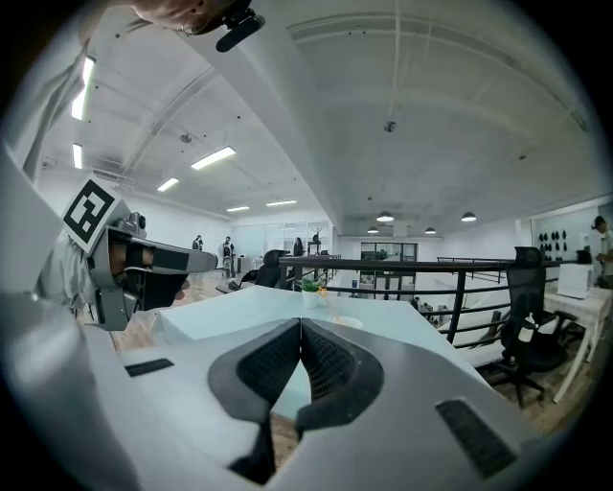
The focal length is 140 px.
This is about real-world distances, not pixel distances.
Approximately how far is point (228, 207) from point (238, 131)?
4101mm

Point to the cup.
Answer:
[350, 322]

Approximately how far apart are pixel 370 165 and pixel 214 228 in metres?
6.656

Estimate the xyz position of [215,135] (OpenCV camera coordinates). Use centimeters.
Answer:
(-193.3, -243.9, 240.4)

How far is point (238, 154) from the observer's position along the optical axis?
3.170 meters

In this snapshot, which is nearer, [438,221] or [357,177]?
[357,177]

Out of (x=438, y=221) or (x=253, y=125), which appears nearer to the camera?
(x=253, y=125)

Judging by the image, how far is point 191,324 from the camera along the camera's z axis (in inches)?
18.31

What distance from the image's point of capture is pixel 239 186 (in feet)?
16.042

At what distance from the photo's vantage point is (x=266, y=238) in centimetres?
576.0

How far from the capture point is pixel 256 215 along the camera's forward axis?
5.900 m

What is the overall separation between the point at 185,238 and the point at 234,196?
2719 millimetres

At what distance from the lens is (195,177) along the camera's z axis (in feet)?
13.033

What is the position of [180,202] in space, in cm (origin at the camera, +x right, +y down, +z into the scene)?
(-511.5, -183.1, 476.0)

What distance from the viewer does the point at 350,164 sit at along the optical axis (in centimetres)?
345.5

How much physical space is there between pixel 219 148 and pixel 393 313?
433.8 cm

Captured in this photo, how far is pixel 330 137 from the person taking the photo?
2.594 m

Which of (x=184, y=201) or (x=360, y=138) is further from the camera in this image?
(x=184, y=201)
